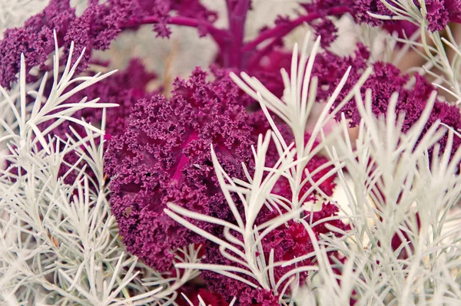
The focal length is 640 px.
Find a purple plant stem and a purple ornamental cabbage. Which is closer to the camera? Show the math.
Purple plant stem: at (187, 23), depth: about 56.9 cm
Purple ornamental cabbage: at (174, 163), depth: about 44.6 cm
Depths: 44.6 < 56.9
Closer to the camera: purple ornamental cabbage
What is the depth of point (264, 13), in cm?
71.0
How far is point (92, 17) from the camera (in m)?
0.489
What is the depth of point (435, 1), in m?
0.451
